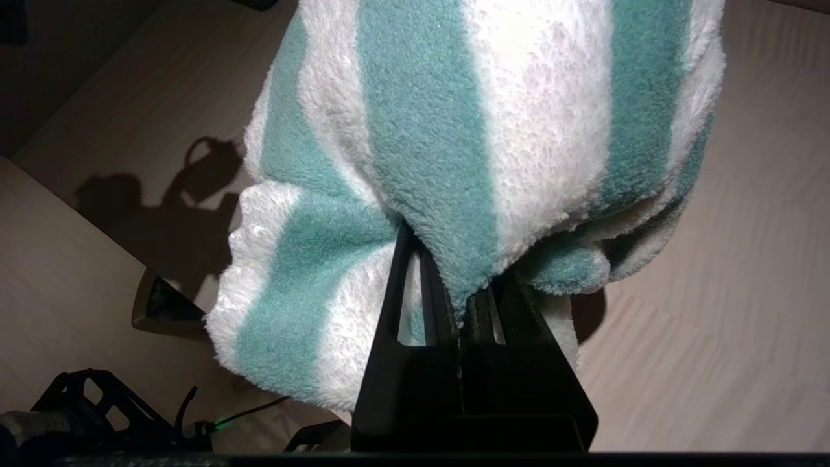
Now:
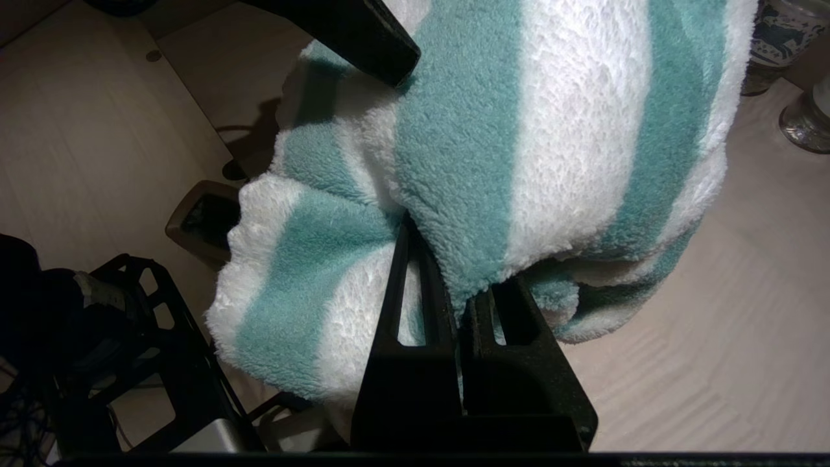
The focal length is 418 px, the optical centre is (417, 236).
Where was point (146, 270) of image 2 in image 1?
[88, 380]
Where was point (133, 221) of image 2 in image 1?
[110, 325]
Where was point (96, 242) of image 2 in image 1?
[82, 358]
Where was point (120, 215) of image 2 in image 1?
[96, 324]
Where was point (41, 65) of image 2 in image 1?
out of view
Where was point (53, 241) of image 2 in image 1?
[41, 374]
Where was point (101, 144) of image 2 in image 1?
[52, 264]
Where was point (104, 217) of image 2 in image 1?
[81, 332]
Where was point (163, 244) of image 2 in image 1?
[146, 336]
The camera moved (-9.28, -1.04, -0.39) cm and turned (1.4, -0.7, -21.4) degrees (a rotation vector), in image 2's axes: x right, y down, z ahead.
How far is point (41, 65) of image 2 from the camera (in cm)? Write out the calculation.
Same point in image 1: out of view, so can't triangulate
Depth by eye ≈ 161.5 cm
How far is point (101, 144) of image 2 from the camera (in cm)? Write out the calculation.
Same point in image 1: (52, 264)
Lens distortion: small
Without the rotation = (52, 264) rotated by (-1.4, 0.7, 21.4) degrees = (74, 141)
Parallax in x = 74 − 101 = -27 px
Pixels from centre = 74 − 417 = -343 px
Depth = (focal length × move right − pixels from centre × move ahead) ÷ parallax = (418 × (-9.28) − (-343) × (-0.39)) ÷ (-27) = (-3879.04 − 133.77) ÷ (-27) = -4012.81 ÷ (-27) = 148.6 cm
